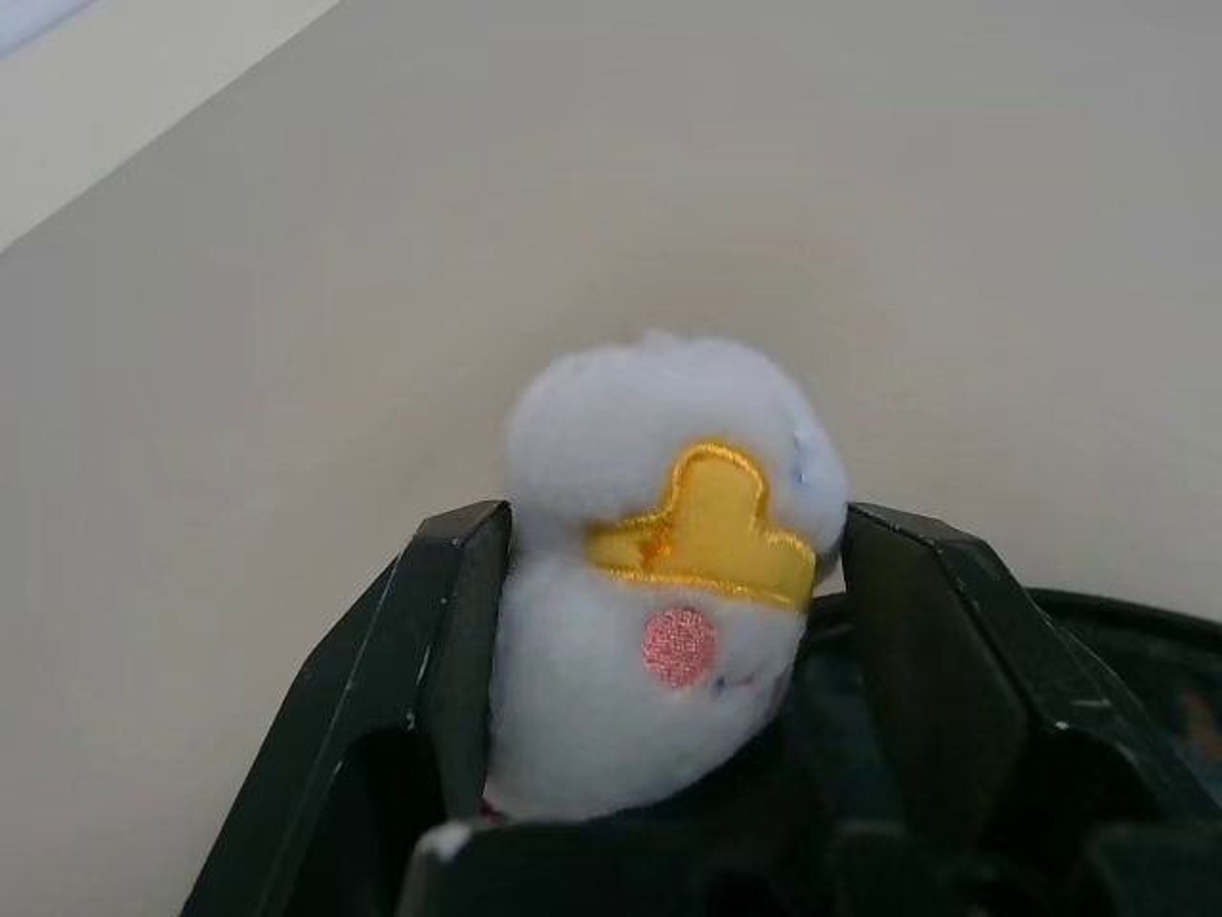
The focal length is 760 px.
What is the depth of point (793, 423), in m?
0.092
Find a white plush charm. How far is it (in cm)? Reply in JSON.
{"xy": [676, 486], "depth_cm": 8.4}
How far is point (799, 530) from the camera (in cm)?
8.8
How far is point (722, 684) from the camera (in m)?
0.085
